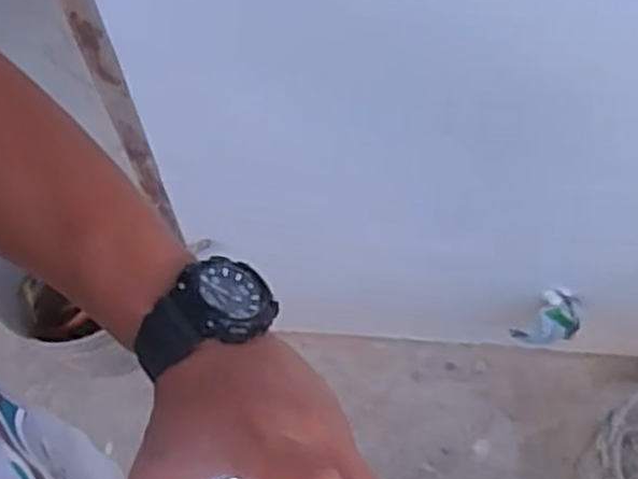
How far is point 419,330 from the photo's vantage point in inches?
56.74

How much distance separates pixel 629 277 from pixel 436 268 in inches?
10.43

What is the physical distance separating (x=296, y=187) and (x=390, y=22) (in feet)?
1.066

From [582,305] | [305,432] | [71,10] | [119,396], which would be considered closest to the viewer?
[305,432]

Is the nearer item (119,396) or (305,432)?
(305,432)

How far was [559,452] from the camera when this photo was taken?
55.39 inches

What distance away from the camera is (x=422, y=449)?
142.7 centimetres

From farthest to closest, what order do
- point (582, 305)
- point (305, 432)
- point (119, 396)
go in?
point (119, 396) → point (582, 305) → point (305, 432)

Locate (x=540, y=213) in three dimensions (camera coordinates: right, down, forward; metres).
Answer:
(0.273, -0.029, 1.035)

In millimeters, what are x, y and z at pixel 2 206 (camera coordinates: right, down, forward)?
(-157, -16, 410)

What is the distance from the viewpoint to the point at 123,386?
1.470 m

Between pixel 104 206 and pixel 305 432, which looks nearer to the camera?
pixel 305 432

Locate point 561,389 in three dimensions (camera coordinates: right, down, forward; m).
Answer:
(0.433, 0.270, 1.460)

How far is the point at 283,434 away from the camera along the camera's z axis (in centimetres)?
33.7

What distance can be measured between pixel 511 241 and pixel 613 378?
0.541 m

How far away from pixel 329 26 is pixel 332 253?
46.6 centimetres

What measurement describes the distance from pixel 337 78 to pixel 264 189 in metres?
0.249

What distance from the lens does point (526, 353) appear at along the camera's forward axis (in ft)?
4.889

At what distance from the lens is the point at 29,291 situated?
138.3 cm

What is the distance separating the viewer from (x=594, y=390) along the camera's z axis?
4.812ft

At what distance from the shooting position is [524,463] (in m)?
1.407

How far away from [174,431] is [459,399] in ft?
3.822

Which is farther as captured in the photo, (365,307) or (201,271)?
(365,307)
